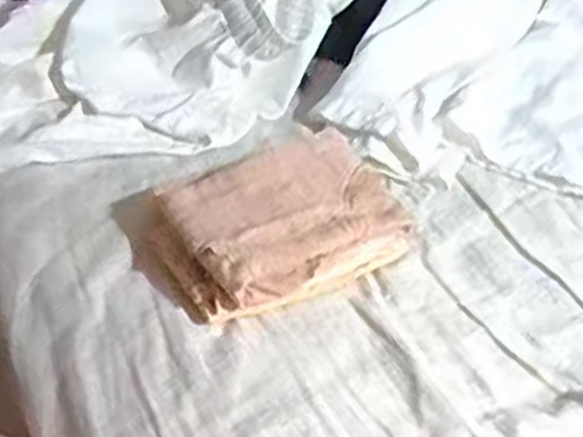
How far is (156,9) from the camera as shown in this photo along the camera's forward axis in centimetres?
70.6

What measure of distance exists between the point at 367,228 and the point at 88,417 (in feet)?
0.67

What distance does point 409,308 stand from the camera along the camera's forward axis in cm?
50.2

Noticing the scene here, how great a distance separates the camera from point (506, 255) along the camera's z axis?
21.39 inches

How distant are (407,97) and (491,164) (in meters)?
0.10

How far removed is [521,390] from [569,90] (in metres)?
0.39

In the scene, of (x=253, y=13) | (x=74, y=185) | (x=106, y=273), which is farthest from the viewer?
(x=253, y=13)

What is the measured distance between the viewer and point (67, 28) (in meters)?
0.67

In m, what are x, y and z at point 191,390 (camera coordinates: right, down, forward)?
(-0.057, 0.098, 0.439)

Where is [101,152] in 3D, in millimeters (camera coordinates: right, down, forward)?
(-148, -52, 609)

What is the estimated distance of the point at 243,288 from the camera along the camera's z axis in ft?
1.52

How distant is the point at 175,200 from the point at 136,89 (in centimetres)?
17.7

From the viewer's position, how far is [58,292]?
1.659 feet

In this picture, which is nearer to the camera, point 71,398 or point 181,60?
point 71,398

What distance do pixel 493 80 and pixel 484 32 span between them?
0.06 m

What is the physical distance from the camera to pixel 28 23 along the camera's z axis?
2.212ft

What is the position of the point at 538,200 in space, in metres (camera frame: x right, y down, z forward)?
(0.193, -0.014, 0.595)

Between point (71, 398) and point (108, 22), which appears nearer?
point (71, 398)

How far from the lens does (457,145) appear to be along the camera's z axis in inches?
25.35

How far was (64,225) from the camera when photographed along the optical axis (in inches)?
21.80

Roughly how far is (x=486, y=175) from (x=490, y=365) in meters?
0.20

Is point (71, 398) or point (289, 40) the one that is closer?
point (71, 398)

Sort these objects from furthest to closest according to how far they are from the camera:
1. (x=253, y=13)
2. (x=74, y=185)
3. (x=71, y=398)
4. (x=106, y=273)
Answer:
(x=253, y=13), (x=74, y=185), (x=106, y=273), (x=71, y=398)
